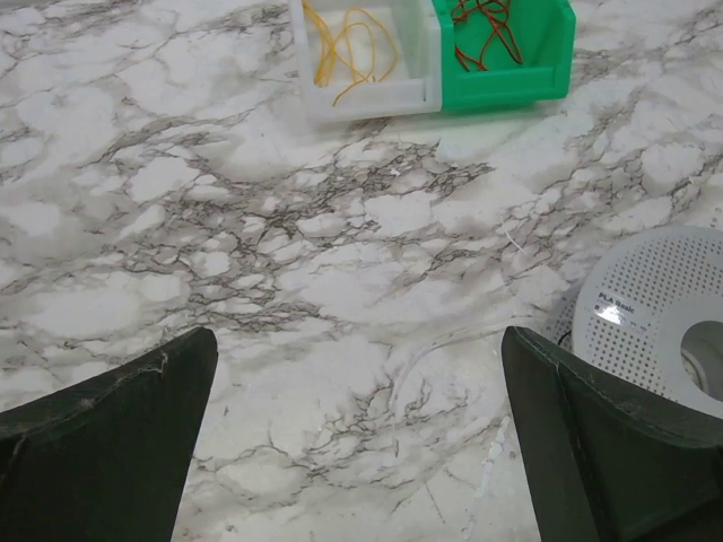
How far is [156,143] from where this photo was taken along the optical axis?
44.4cm

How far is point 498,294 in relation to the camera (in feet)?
1.281

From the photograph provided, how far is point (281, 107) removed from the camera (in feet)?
1.523

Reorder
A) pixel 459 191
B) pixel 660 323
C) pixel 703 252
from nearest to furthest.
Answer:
pixel 660 323, pixel 703 252, pixel 459 191

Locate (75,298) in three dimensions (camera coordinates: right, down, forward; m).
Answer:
(-0.219, 0.021, 0.382)

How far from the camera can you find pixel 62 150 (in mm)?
439

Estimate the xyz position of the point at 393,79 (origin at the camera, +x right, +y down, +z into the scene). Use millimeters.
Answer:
(32, -189, 483)

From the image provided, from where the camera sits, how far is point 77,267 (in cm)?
39.3

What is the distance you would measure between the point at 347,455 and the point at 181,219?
232 millimetres

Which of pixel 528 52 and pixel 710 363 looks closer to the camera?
pixel 710 363

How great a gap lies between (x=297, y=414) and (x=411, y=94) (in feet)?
0.927

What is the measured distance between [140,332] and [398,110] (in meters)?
0.279

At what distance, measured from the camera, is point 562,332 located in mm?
377

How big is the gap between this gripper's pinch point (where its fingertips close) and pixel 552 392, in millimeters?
61

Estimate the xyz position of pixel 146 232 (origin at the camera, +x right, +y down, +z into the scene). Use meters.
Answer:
(-0.175, -0.032, 0.407)

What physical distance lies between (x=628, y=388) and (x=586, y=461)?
0.017m

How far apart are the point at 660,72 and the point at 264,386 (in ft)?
1.651

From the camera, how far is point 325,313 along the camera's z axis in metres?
0.381

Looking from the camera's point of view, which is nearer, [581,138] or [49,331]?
[49,331]

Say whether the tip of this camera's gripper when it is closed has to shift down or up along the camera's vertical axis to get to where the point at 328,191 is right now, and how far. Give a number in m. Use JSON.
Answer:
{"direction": "up", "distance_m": 0.089}

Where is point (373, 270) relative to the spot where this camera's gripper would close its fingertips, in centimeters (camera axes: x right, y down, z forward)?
(1.0, -2.1, 24.8)

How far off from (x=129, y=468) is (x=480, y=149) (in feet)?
1.357

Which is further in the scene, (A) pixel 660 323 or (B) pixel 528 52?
(B) pixel 528 52

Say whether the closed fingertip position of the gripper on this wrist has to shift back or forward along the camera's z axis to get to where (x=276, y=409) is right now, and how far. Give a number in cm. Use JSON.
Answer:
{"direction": "forward", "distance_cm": 20.1}

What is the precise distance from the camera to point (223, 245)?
15.87 inches

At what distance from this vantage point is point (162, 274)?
1.286 ft

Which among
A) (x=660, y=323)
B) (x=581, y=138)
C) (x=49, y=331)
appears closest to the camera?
(x=660, y=323)
